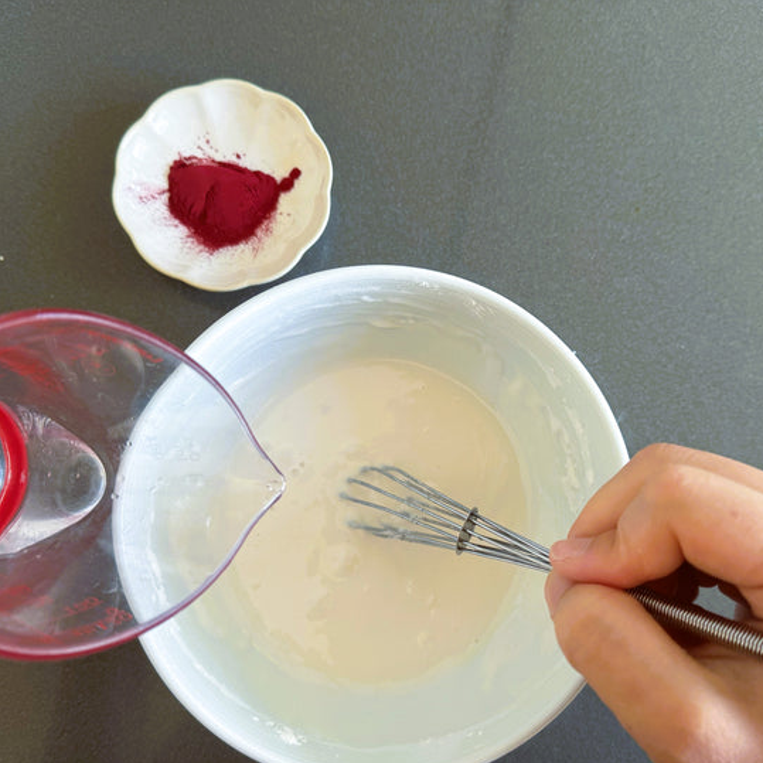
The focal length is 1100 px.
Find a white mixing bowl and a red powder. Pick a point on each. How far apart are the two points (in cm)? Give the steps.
White mixing bowl: pixel (554, 500), depth ≈ 40.5 cm
Red powder: pixel (222, 198), depth ≈ 42.1 cm
Offset across the image ≈ 16.9 cm
Depth offset = 42.1 − 40.5 = 1.6 cm
Straight-line distance = √(offset across the image² + depth offset²) = √(16.9² + 1.6²) = 17.0 cm
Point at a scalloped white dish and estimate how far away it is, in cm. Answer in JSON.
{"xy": [225, 150], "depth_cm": 43.2}
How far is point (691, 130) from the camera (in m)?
0.444
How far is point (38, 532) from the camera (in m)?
0.366
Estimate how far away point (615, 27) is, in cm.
44.7
